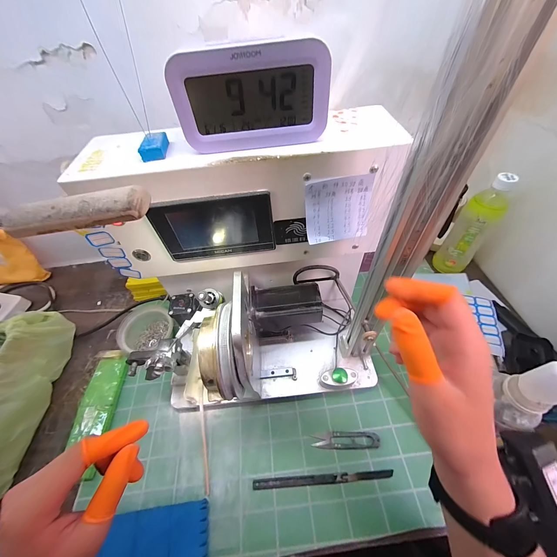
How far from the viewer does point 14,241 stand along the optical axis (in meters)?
0.541

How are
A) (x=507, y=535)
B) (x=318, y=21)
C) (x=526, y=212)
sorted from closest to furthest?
(x=507, y=535)
(x=318, y=21)
(x=526, y=212)

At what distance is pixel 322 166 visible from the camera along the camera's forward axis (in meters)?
0.246

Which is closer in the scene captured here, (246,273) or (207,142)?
(207,142)

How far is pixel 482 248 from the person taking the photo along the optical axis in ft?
1.774

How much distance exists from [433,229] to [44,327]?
0.634m

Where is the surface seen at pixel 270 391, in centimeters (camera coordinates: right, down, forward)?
(-1.4, 18.8, 40.9)

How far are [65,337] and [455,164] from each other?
25.75 inches

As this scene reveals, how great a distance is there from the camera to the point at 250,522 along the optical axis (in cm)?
32.8

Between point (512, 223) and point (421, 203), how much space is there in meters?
0.456

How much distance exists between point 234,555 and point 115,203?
429 mm

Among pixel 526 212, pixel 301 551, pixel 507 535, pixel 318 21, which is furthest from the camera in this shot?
pixel 526 212

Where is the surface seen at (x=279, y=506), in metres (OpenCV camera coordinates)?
(0.001, 0.312, 0.337)

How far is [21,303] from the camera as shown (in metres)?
0.577

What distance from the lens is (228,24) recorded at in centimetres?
35.3

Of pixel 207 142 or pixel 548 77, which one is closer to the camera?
pixel 207 142

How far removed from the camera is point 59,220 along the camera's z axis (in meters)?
0.154

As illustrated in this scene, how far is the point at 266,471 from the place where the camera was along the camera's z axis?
14.16 inches

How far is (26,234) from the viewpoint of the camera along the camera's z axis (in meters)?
0.155

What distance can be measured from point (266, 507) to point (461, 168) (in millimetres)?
447

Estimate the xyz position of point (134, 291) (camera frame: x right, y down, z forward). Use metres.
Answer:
(-0.325, 0.030, 0.555)

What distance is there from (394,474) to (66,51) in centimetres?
76.1

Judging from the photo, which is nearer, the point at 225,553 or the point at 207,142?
the point at 207,142
